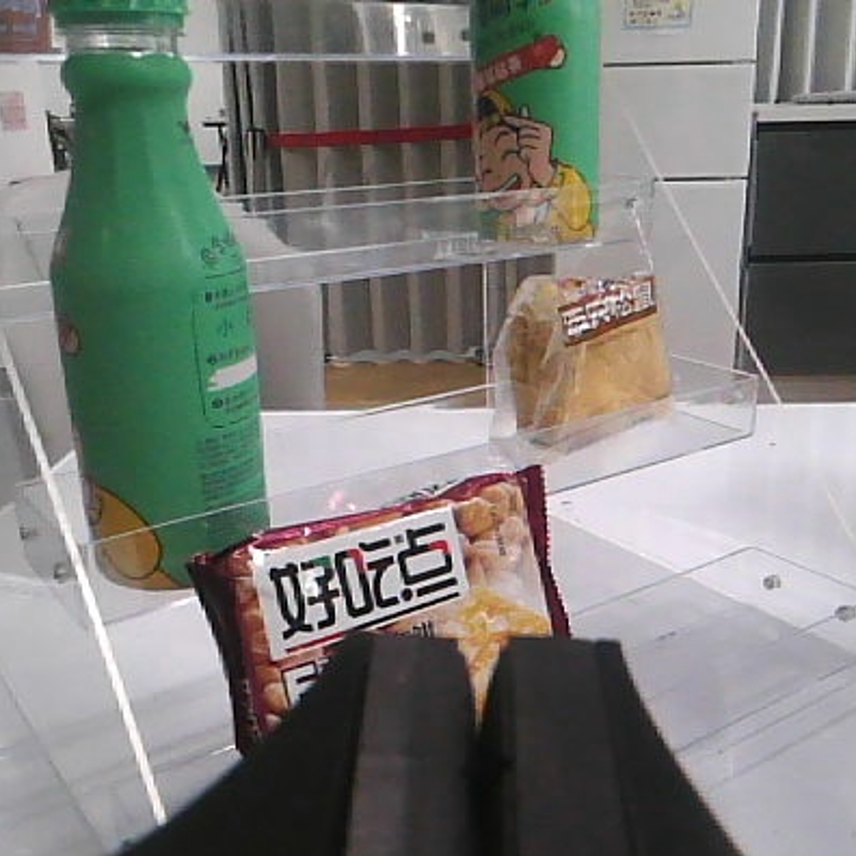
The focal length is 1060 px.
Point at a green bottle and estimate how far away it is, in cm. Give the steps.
Pixel: (161, 325)
Endpoints: (52, 302), (247, 278)
Apparent span = √((247 − 52)² + (302 − 278)²) = 196 px
Physical span ≈ 6.5 cm
Depth = focal length × physical span ÷ apparent span = 1060 × 6.5 ÷ 196 = 35.2 cm
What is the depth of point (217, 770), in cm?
45.2
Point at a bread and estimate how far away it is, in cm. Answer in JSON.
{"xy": [584, 353], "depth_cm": 48.8}
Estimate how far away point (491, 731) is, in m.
0.10
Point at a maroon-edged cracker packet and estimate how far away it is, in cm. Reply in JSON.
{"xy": [398, 595], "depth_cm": 37.8}
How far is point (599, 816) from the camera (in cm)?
8.2
